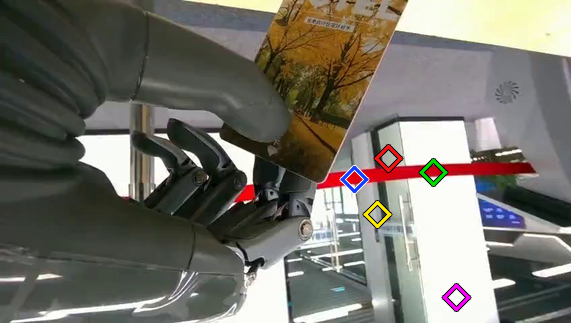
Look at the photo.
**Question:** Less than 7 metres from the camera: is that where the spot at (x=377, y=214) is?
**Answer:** yes

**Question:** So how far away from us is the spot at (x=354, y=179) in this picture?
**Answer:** 0.93 metres

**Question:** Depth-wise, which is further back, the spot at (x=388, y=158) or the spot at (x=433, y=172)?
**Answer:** the spot at (x=388, y=158)

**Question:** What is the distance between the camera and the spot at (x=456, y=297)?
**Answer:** 2.95 metres

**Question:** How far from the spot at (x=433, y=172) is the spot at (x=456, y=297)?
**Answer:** 2.67 metres

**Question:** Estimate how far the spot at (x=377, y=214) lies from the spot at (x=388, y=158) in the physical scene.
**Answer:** 0.72 metres

